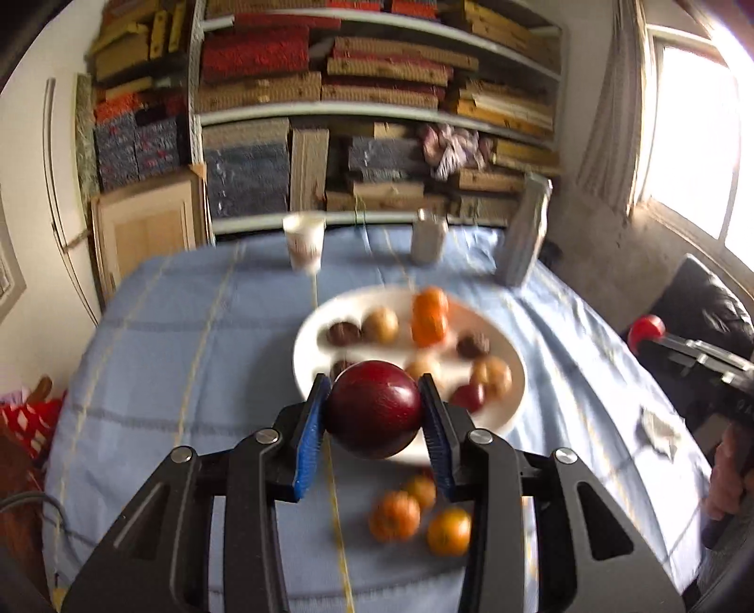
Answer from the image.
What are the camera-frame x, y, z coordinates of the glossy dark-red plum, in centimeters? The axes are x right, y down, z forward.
[0.0, 3.5, 9.9]
